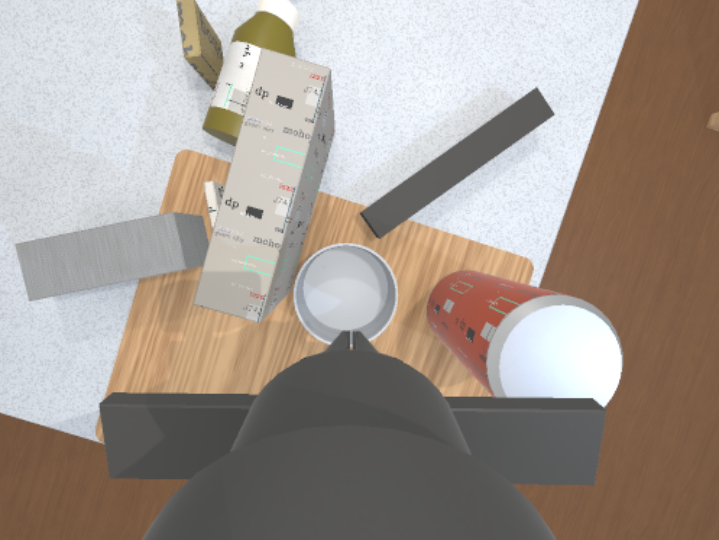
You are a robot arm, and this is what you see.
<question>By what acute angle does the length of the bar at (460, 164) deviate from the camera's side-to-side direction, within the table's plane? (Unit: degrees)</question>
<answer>35°.</answer>
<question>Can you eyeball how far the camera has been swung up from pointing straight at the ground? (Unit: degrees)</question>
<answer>7°.</answer>
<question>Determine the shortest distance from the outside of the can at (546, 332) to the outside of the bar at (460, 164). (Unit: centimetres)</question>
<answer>5.8 cm.</answer>
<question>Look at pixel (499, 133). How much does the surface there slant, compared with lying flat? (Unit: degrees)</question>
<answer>0°.</answer>
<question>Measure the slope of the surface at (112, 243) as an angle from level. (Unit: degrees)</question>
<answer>0°.</answer>
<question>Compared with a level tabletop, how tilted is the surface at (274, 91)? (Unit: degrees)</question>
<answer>0°.</answer>
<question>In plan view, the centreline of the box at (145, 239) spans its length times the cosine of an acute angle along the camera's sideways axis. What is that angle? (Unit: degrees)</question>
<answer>11°.</answer>
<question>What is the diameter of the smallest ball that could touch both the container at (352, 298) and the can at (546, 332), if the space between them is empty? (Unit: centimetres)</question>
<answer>3.0 cm.</answer>
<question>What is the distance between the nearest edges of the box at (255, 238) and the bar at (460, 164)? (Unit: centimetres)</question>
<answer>3.7 cm.</answer>
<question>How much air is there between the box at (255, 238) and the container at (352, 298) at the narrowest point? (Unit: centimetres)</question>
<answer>0.5 cm.</answer>
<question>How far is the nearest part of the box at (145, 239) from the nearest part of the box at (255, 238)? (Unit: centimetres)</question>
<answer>3.1 cm.</answer>
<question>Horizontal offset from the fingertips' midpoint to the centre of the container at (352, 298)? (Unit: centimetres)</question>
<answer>0.6 cm.</answer>
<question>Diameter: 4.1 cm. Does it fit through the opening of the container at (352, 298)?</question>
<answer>Yes.</answer>
